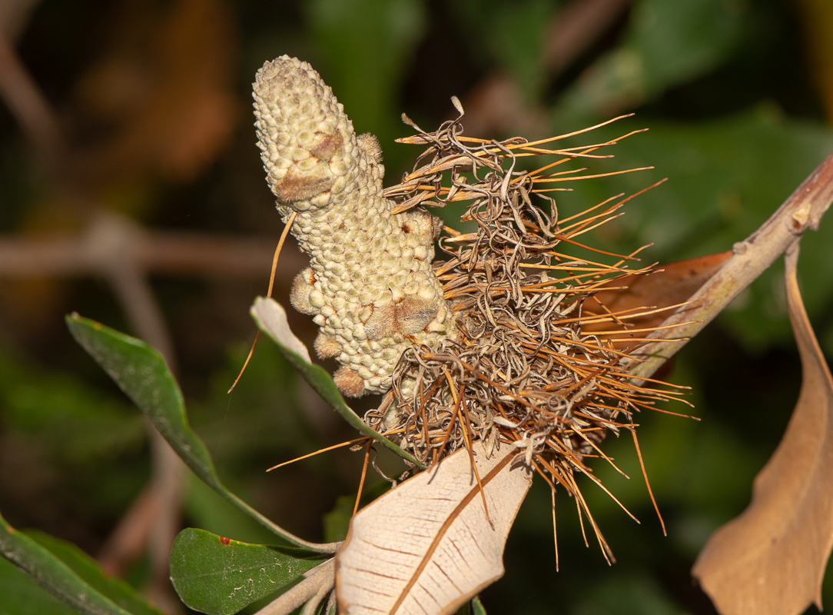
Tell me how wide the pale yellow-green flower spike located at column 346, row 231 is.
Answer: 2.4 cm.
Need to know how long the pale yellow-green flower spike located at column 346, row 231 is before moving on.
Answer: 6.6 cm.
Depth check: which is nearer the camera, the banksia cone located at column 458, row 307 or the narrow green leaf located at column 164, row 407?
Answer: The narrow green leaf.
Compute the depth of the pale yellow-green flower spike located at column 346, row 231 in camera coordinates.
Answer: 20.0 cm.
